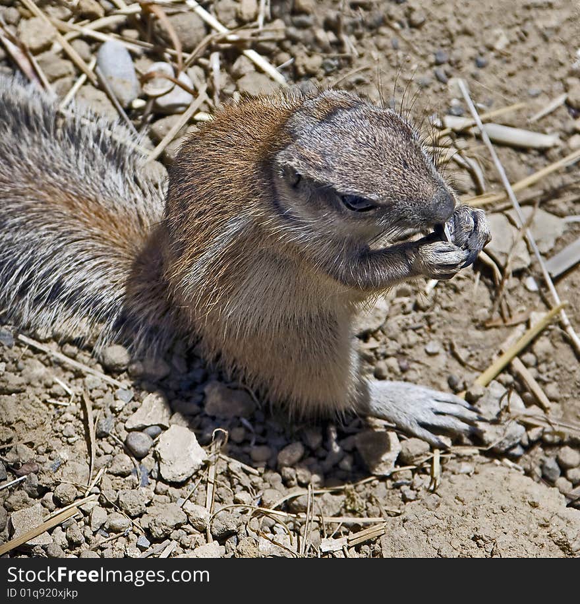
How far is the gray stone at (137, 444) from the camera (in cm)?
344.8
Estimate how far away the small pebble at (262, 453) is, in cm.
364.6
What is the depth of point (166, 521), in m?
3.287
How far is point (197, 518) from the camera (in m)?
3.330
